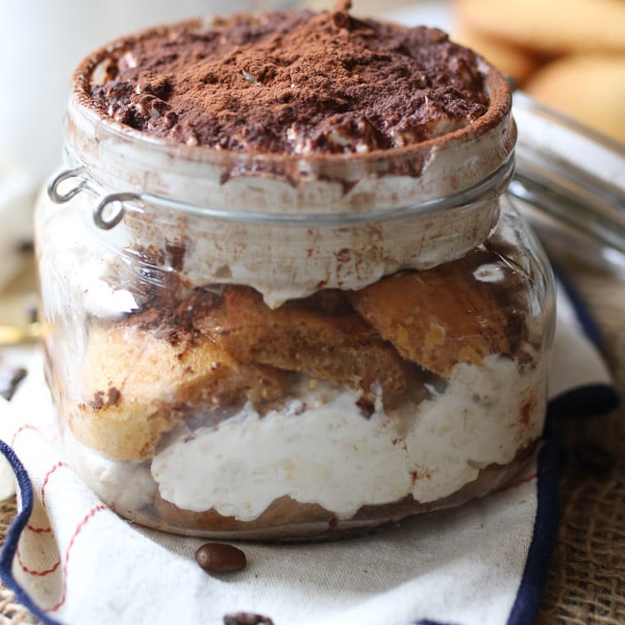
[request] teleop here, will the glass jar at [289, 324] fit between the pads at 20 cm open? Yes or no?
[reply] yes
[request] How far from the jar wire clasp at [105, 205] is the ladyfinger biscuit at [305, 341]?
[reply] approx. 4.8 cm
